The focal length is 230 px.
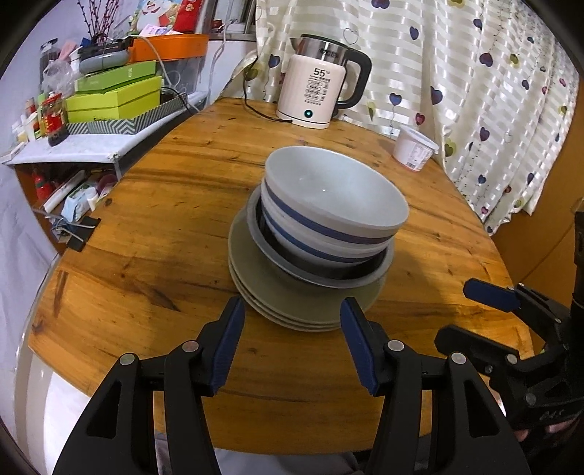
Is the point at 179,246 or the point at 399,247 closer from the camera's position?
the point at 179,246

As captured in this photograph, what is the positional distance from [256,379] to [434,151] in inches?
23.01

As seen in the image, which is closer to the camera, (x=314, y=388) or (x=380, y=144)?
(x=314, y=388)

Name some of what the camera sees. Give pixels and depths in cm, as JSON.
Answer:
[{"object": "yogurt tub", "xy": [414, 152], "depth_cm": 45.1}, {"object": "white kettle", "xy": [319, 91], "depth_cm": 42.6}, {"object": "round wooden table", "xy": [157, 234], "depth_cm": 20.8}]

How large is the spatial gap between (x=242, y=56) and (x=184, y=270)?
2.341ft

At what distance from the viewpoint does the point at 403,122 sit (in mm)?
638

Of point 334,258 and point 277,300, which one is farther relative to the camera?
point 277,300

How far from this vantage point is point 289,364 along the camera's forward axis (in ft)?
0.526

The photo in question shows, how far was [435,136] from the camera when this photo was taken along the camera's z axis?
1.942 ft

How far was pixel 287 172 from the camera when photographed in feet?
0.539

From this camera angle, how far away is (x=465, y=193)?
82.0 centimetres

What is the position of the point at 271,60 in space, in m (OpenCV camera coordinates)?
(-0.056, -0.546, 0.498)

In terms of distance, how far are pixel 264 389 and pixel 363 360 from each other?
0.103 meters

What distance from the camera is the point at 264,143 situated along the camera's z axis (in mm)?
382

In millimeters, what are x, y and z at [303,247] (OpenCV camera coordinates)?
(8, 2, 140)

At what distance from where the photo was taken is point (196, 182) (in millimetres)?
273

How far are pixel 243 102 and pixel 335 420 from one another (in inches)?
28.28

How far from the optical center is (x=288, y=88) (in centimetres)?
44.2
